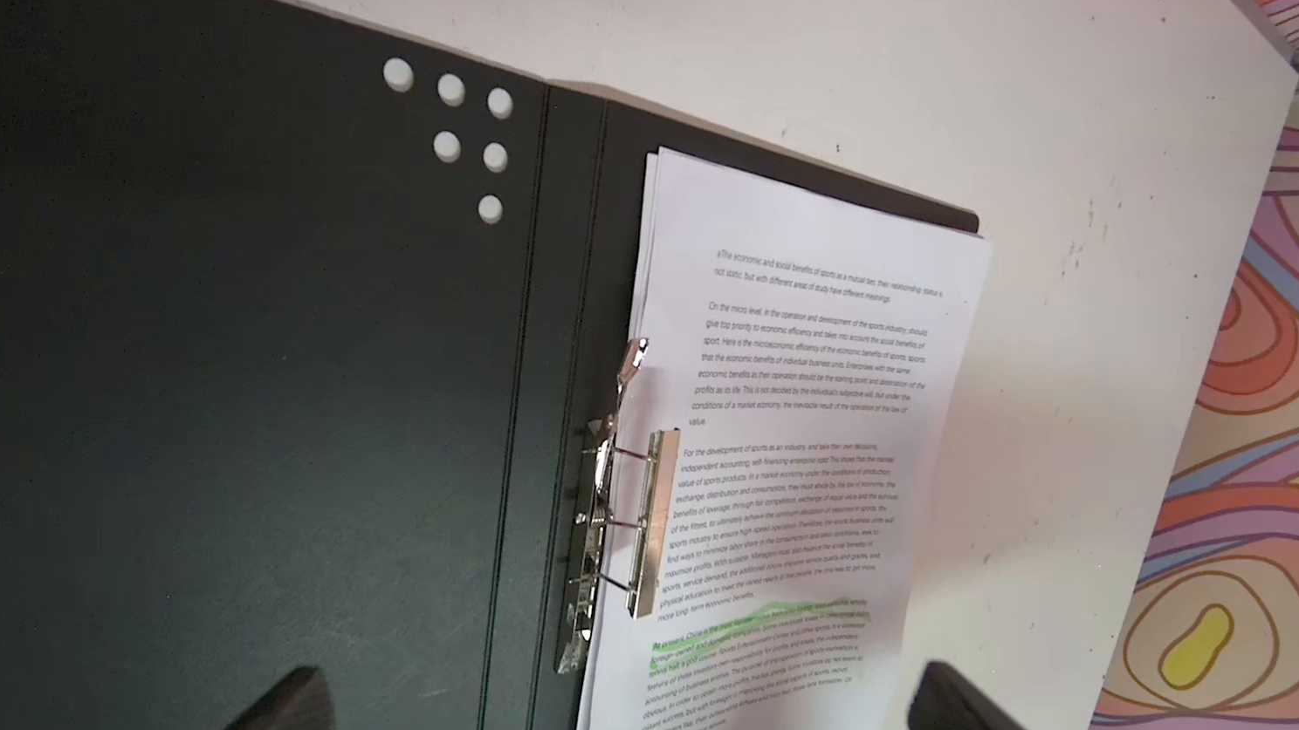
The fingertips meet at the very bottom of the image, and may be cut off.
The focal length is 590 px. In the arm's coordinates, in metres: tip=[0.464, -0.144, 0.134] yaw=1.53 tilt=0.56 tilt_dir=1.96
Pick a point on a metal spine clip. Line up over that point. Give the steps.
Metal spine clip: at (597, 518)
Where the gripper would land: (424, 461)
Error right in the image ≈ 0.063 m
Error up in the image ≈ -0.035 m
Image right, in the arm's axes = (cos(yaw), sin(yaw)) = (cos(1.53), sin(1.53)) = (0.041, 0.999)
Image up, in the arm's axes = (-sin(yaw), cos(yaw)) = (-0.999, 0.041)
Move = error right × image right + error up × image up = 0.063 × (0.041, 0.999) + (-0.035) × (-0.999, 0.041) = (0.038, 0.062) m
Target = tip + move = (0.464, -0.144) + (0.038, 0.062) = (0.502, -0.082) m
Distance to move = √(0.038² + 0.062²) = 0.073 m
Lined up already (within 0.02 m)? 0.073 ≥ 0.02, so no
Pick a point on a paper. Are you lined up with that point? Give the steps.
Paper: at (800, 314)
Where the gripper would land: (424, 461)
Error right in the image ≈ 0.170 m
Error up in the image ≈ 0.032 m
Image right, in the arm's axes = (cos(yaw), sin(yaw)) = (cos(1.53), sin(1.53)) = (0.041, 0.999)
Image up, in the arm's axes = (-sin(yaw), cos(yaw)) = (-0.999, 0.041)
Move = error right × image right + error up × image up = 0.170 × (0.041, 0.999) + 0.032 × (-0.999, 0.041) = (-0.025, 0.171) m
Target = tip + move = (0.464, -0.144) + (-0.025, 0.171) = (0.439, 0.027) m
Distance to move = √((-0.025)² + 0.171²) = 0.173 m
Lined up (within 0.02 m)? 0.173 ≥ 0.02, so no
